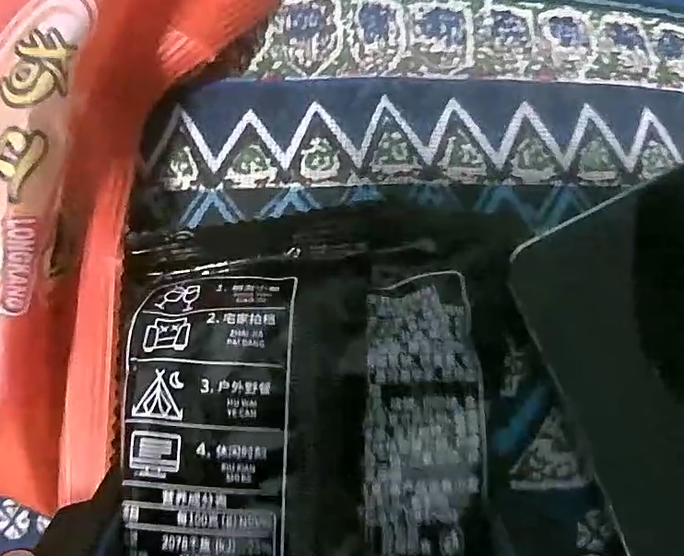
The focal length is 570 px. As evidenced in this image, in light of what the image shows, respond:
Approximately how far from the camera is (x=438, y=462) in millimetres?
92

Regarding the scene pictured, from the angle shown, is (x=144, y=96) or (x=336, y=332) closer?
(x=336, y=332)

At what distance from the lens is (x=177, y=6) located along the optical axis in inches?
4.75

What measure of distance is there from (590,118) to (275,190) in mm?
84

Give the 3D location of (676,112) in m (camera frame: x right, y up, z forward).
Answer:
(0.094, 0.047, 0.135)

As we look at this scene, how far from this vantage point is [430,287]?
0.350 feet

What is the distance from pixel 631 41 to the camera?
13.9 centimetres

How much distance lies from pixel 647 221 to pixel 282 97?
0.096 metres

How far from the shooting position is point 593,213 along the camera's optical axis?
125mm

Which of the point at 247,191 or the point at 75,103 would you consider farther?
the point at 247,191

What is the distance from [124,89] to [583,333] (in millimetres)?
117

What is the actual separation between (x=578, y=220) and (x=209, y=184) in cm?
8.9

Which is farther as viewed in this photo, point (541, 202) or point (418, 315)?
point (541, 202)

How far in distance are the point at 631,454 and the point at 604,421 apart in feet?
0.036

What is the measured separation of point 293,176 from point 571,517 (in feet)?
0.347

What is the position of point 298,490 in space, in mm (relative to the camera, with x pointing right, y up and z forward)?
(-7, -34, 88)

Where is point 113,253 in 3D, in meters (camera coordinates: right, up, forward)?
(-0.046, 0.005, 0.108)

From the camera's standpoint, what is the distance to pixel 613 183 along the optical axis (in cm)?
13.3

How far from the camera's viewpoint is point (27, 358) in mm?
97

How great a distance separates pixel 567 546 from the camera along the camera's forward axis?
0.256 feet

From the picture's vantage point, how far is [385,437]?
3.65 inches
